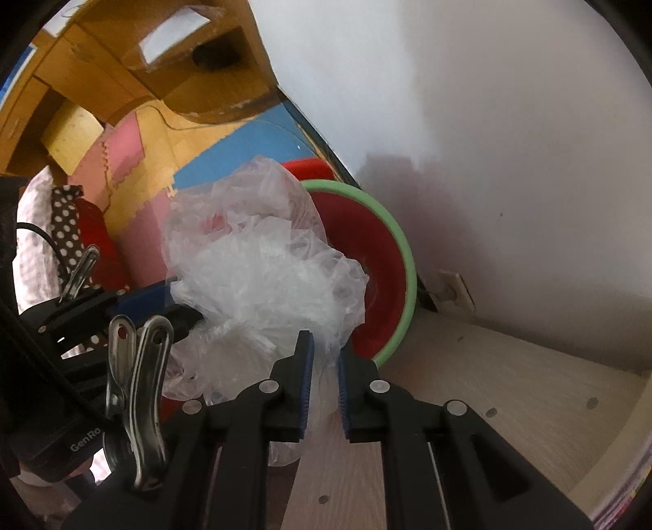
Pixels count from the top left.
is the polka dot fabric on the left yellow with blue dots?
No, it's dark with white dots.
Could you estimate how far the spot at 437,337 is from the camera? I need it in millimeters. Reply in plain English.
Estimated at 435 millimetres.
Depth to the pale wooden board seen at 509,387, please. I need it in millimeters. Reply in plain English.
Maybe 192 millimetres.
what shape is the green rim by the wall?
It's round, like a ring.
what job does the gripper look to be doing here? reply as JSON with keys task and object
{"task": "picking up or dropping a bag at a bin", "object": "clear plastic bag"}
